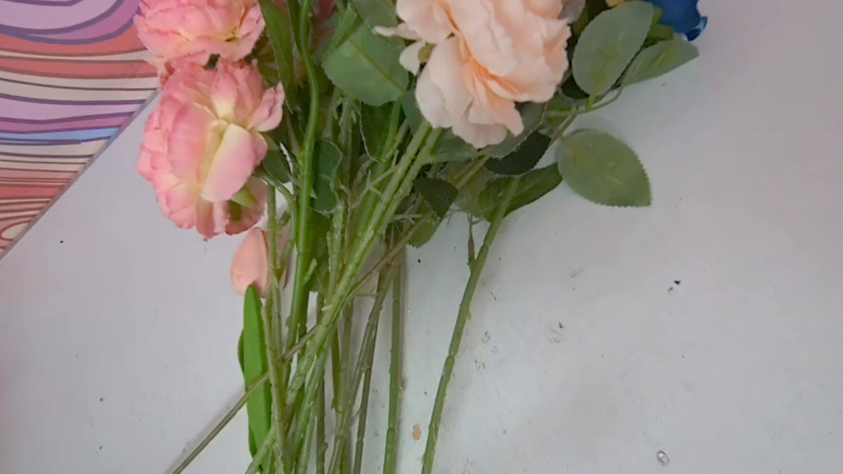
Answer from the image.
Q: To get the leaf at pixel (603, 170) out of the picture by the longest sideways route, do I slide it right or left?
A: left
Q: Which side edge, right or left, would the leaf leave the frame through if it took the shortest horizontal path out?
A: right
